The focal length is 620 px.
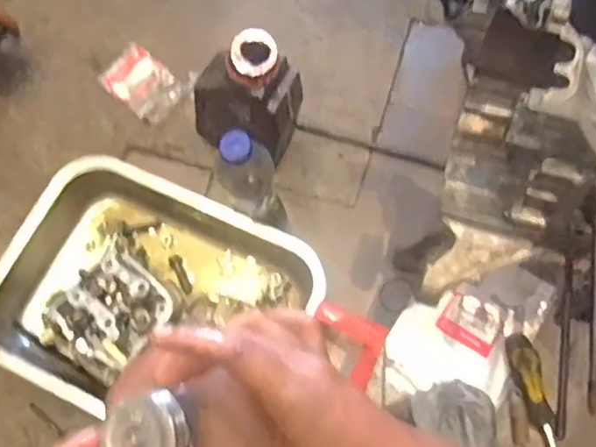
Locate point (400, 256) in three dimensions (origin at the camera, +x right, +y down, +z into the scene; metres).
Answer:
(0.126, 0.040, 0.766)

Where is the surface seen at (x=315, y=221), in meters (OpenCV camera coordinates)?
(0.022, -0.003, 0.795)

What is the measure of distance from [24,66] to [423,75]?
565 millimetres

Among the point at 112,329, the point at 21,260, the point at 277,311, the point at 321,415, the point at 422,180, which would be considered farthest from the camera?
the point at 422,180

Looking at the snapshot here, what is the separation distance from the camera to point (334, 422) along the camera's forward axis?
1.014ft

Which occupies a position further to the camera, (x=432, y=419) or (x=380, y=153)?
(x=380, y=153)

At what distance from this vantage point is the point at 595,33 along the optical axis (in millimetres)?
537

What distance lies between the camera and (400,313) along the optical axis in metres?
0.735

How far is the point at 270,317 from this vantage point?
1.174 feet

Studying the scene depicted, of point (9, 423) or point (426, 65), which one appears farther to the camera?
point (426, 65)

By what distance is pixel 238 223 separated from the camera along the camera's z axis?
72.8 cm

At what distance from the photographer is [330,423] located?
12.12 inches

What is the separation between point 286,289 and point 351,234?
113mm

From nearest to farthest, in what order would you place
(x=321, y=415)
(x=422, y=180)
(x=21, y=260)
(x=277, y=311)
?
(x=321, y=415), (x=277, y=311), (x=21, y=260), (x=422, y=180)

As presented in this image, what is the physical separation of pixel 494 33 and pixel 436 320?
352 millimetres

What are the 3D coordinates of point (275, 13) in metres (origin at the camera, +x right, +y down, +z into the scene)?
(-0.033, -0.307, 0.911)

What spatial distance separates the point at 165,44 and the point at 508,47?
522mm

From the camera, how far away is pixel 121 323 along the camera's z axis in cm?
65.3

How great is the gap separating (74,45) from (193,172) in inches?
10.83

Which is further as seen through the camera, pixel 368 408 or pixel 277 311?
pixel 277 311

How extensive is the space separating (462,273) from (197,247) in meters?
0.365

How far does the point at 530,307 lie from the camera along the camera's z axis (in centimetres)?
74.6

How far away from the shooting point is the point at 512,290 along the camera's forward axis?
754 millimetres
